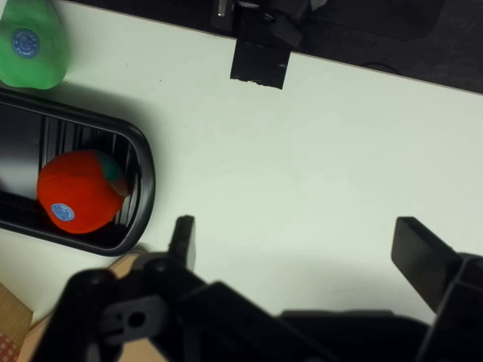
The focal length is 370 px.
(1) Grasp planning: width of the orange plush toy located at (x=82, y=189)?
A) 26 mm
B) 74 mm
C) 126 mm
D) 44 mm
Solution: B
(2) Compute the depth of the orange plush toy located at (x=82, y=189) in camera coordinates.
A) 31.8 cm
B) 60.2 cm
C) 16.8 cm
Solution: A
